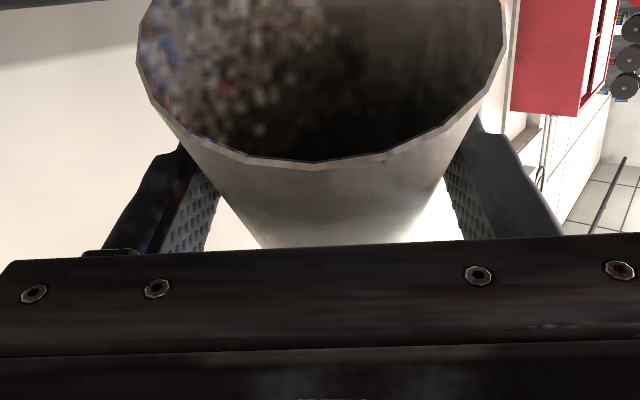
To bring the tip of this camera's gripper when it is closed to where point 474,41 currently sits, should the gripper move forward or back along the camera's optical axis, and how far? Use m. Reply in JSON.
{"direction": "back", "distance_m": 0.050}

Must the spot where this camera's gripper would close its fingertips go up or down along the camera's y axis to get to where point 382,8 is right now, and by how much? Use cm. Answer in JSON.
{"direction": "up", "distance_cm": 3.1}

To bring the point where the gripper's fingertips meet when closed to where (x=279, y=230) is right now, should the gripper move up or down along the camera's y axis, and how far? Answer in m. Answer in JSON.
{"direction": "down", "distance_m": 0.033}

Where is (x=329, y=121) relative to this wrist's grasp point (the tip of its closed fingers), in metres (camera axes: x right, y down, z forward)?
(0.000, -0.005, 0.018)

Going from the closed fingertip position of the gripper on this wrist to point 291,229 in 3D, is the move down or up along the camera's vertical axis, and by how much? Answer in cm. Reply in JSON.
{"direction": "down", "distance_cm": 3.3}

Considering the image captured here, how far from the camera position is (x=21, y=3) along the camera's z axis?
44.1 cm

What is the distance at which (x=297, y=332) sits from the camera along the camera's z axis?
0.214 feet

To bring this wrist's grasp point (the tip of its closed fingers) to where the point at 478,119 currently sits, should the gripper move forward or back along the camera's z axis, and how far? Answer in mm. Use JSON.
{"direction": "back", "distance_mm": 25}

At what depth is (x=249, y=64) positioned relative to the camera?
5.80 inches

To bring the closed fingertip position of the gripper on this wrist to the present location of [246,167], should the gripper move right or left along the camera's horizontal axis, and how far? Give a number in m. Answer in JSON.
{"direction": "left", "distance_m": 0.017}

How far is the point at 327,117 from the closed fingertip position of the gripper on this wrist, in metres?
0.02

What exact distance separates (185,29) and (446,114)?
0.245 ft

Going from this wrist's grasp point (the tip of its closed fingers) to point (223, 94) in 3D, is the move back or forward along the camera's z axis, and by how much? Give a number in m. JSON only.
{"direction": "back", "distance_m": 0.019}

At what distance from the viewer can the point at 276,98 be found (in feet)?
0.54

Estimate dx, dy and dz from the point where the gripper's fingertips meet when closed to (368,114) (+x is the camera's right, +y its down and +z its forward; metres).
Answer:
(0.015, -0.006, 0.010)

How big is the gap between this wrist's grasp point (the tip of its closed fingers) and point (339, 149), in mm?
30

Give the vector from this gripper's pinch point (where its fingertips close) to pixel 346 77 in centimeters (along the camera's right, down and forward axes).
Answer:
(0.6, -1.7, 0.1)

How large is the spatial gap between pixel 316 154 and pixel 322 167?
0.368 ft

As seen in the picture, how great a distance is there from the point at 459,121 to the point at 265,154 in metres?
0.10

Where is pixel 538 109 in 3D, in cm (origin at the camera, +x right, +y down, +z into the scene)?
(114.3, -47.3, 242.6)
